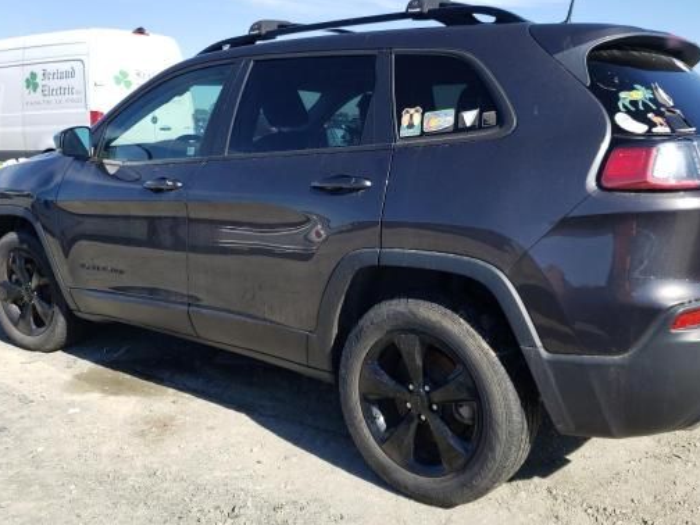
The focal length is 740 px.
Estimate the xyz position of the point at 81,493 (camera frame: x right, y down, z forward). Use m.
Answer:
(-1.11, 0.96, 3.13)

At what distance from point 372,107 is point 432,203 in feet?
1.94

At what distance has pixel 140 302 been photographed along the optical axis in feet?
13.3

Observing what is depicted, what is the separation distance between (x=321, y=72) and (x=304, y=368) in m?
1.36

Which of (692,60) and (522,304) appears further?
(692,60)

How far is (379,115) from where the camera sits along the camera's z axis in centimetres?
305

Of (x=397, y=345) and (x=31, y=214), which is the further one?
(x=31, y=214)

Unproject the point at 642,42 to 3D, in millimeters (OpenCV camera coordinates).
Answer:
(1139, -858, 2823)

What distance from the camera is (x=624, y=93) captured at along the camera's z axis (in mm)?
2556

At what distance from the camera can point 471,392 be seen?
2.75 m

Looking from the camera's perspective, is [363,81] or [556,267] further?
[363,81]

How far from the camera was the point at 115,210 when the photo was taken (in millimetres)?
4073

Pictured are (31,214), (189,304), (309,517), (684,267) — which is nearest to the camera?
(684,267)

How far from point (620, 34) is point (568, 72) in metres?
0.28

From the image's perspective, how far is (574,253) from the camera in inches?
94.3

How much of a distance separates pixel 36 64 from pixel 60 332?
285 inches

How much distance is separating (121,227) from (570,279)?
8.43ft

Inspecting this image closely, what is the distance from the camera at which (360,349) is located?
9.96 ft

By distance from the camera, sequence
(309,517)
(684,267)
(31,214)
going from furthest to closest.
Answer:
1. (31,214)
2. (309,517)
3. (684,267)

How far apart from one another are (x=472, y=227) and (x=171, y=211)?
1756 mm

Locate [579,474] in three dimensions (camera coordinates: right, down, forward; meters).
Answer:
(0.99, 0.91, 3.14)

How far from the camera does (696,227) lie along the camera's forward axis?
2307 millimetres

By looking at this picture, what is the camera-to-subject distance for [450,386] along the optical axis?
9.20 ft
